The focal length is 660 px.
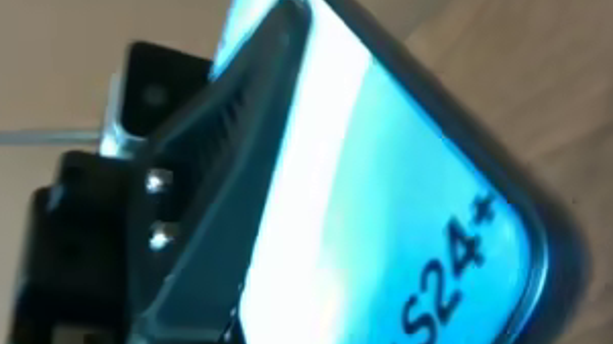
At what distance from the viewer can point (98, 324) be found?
0.156m

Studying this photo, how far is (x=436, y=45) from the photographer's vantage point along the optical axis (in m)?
0.580

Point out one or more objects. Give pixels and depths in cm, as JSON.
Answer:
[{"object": "slim rectangular phone", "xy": [371, 239], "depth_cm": 10.7}]

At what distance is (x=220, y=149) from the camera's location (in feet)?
0.497

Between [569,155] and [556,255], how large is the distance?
386 millimetres

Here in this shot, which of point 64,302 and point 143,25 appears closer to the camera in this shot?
point 64,302

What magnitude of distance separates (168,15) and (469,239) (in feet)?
1.767

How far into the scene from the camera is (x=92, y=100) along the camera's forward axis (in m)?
0.804

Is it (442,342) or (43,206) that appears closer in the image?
(442,342)

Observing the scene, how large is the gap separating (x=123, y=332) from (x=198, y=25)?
1.588 feet

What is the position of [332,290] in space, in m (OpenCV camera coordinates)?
(0.005, 0.021, 0.115)

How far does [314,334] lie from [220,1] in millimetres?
484

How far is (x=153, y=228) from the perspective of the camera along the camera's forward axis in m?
0.161

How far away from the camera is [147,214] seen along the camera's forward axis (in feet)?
0.542

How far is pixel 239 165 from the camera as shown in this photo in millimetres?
144

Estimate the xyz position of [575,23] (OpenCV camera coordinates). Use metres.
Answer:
(0.172, -0.095, 0.423)

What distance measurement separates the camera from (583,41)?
418mm

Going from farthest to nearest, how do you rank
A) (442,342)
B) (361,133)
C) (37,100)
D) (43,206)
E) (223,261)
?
(37,100) → (43,206) → (223,261) → (361,133) → (442,342)
